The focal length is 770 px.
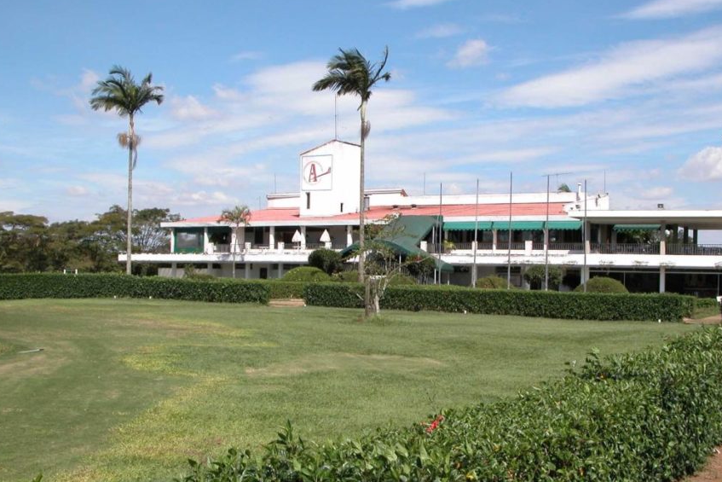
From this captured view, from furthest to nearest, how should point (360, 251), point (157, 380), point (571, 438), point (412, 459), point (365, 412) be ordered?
point (360, 251)
point (157, 380)
point (365, 412)
point (571, 438)
point (412, 459)

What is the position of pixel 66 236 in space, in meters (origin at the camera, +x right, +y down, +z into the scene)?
(-25.67, -0.37, 67.46)

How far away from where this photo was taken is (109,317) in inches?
1119

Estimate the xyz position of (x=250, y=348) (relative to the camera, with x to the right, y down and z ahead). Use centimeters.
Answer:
(-283, 275, 1974)

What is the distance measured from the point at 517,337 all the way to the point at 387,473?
67.0ft

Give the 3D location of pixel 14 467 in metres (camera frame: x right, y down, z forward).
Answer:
(-3.99, 2.61, 8.95)

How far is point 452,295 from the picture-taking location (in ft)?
117

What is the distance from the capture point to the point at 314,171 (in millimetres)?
64061

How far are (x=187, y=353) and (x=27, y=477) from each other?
982 cm

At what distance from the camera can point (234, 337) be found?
73.0ft

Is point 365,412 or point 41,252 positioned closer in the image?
point 365,412

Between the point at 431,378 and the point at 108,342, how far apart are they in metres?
9.37

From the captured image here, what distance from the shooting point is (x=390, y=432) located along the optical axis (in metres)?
5.33

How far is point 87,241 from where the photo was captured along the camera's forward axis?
69820mm

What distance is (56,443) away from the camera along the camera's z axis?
10.0m

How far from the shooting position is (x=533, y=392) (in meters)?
6.97

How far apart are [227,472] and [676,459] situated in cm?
517

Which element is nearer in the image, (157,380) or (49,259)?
(157,380)

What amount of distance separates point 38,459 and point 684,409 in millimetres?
7288

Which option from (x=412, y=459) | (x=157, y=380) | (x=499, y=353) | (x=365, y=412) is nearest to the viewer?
(x=412, y=459)

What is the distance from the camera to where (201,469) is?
419 cm

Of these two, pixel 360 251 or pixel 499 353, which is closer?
pixel 499 353

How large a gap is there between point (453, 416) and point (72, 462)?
5451 millimetres
